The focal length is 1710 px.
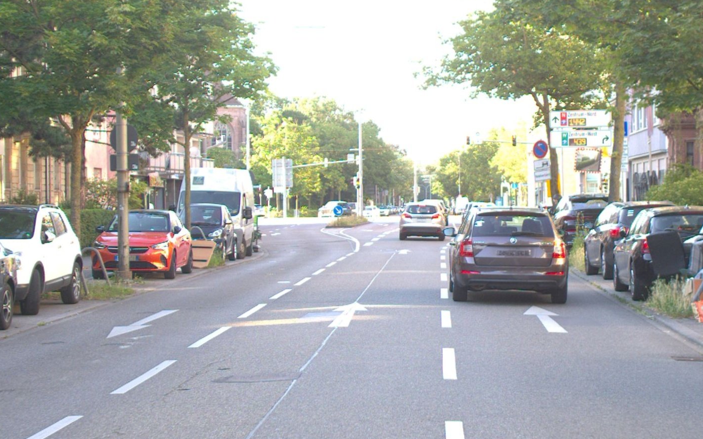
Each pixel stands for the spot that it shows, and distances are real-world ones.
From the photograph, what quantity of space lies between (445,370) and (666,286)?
10796 mm

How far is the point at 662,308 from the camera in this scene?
24.6 metres

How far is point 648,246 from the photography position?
26.5 metres

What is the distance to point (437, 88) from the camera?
5585cm

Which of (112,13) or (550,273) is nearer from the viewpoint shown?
(550,273)

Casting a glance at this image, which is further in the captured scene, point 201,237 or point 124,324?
point 201,237

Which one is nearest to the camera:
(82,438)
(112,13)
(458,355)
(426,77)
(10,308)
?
(82,438)

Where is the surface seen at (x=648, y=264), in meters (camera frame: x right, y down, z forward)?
(4.64, 0.70, 26.66)

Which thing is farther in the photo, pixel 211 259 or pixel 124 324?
pixel 211 259

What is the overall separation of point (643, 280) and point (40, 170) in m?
50.0

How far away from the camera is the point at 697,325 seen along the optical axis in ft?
71.4

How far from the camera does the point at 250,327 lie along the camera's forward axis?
21.2 metres

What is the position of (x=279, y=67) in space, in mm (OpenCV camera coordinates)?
(-1697, -3606, 40601)

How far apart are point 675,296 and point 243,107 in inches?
792

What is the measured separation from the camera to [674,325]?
72.6 feet

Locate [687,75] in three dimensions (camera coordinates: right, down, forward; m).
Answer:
(4.54, -1.93, 23.08)

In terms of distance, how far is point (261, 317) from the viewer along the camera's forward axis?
75.7ft

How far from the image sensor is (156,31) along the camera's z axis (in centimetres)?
2774

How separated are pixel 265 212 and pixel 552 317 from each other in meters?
27.3

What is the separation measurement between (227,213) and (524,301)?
21.6 meters

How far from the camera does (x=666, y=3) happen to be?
24542 millimetres

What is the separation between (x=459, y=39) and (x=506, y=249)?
99.3 feet

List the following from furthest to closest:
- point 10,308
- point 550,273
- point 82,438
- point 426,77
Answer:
1. point 426,77
2. point 550,273
3. point 10,308
4. point 82,438
